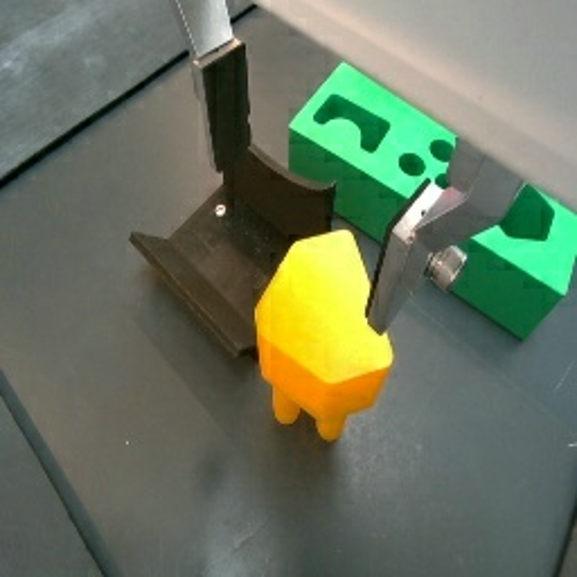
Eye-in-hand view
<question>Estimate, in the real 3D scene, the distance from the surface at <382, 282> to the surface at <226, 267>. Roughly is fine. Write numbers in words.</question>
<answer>Nineteen centimetres</answer>
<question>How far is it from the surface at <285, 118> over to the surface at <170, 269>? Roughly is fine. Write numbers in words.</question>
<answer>Twenty centimetres</answer>
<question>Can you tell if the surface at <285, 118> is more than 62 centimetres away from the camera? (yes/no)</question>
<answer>No</answer>
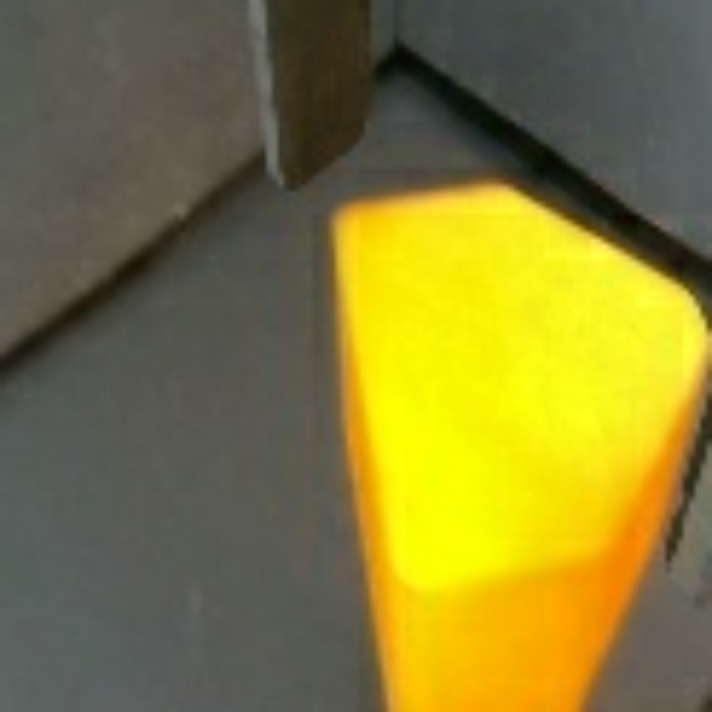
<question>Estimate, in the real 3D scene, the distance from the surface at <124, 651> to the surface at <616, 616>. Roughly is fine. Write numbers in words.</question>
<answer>Fourteen centimetres</answer>
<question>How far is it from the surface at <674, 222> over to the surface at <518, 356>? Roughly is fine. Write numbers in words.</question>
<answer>Eighteen centimetres</answer>
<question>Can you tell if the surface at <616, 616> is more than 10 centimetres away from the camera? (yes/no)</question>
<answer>Yes</answer>
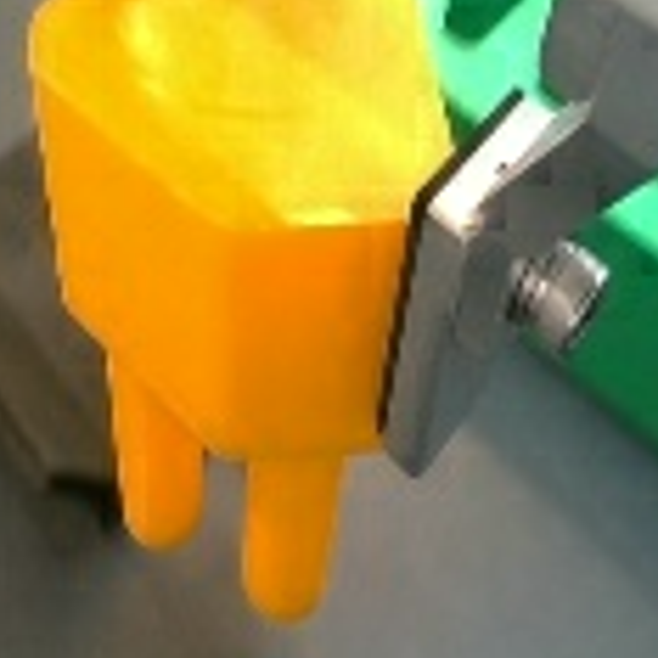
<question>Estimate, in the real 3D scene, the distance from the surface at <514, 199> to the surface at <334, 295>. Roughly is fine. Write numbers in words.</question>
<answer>Three centimetres</answer>
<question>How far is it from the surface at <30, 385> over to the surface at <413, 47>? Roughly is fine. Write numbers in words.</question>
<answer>Fourteen centimetres</answer>
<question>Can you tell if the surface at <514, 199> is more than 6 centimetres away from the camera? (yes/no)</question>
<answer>Yes</answer>
